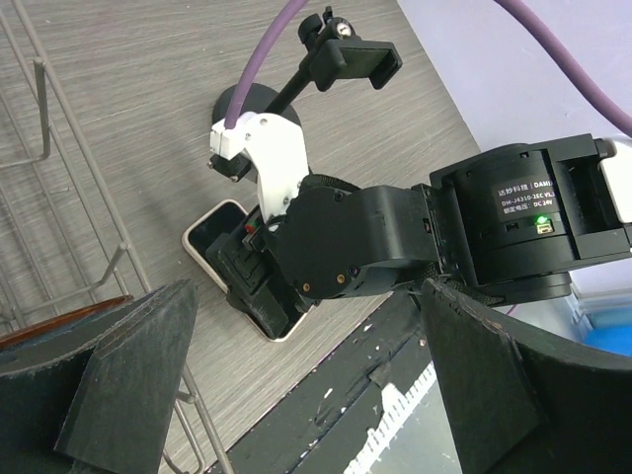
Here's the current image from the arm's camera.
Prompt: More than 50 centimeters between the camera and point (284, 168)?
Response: no

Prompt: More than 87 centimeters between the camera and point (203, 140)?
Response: no

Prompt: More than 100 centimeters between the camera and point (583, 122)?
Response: no

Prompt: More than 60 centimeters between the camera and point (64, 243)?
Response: no

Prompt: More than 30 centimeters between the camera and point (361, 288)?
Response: no

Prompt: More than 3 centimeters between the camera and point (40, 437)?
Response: yes

